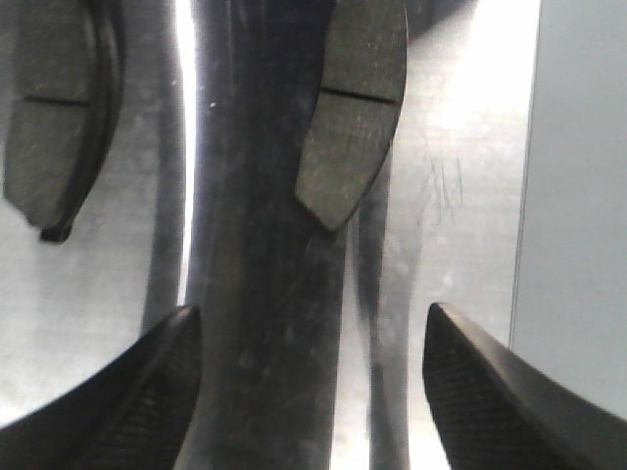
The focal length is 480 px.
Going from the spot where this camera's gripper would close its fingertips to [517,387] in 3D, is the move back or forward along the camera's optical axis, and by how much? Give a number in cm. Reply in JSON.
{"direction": "back", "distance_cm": 3.9}

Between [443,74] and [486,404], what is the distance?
0.496 ft

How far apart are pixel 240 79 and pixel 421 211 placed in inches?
3.82

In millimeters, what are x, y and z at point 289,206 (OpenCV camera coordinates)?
(-11, -7, 213)

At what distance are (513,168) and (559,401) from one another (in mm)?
141

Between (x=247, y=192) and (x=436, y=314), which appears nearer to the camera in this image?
(x=436, y=314)

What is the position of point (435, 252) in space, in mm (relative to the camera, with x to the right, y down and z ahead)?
(51, 13, 208)

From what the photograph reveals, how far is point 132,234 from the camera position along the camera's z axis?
8.68 inches

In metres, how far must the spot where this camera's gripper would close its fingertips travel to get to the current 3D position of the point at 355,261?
0.094

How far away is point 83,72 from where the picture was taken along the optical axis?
20.3cm

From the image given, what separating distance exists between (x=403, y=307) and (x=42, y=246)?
166 millimetres

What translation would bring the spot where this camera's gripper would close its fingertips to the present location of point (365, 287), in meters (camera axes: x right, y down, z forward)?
(0.022, -0.001, 0.092)

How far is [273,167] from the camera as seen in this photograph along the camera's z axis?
0.698 ft

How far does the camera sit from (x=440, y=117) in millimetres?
203

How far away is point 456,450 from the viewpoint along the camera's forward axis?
101mm

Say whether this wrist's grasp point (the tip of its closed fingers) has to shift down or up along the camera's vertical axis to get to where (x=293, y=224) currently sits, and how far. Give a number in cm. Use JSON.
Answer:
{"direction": "up", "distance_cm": 2.8}

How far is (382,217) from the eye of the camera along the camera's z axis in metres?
0.209

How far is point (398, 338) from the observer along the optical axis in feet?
0.697

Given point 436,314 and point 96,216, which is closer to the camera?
point 436,314

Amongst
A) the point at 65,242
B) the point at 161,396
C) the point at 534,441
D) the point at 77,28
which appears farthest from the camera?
the point at 65,242

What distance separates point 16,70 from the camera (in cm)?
21.0

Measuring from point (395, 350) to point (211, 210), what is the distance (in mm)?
102

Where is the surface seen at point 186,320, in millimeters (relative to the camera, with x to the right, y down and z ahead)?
(-28, 22, 106)

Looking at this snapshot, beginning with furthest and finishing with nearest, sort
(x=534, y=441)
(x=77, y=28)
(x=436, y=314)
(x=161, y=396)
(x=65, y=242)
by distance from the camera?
(x=65, y=242)
(x=77, y=28)
(x=436, y=314)
(x=161, y=396)
(x=534, y=441)

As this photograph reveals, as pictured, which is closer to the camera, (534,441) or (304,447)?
(534,441)

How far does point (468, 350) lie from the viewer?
0.309ft

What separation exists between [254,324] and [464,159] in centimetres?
11.6
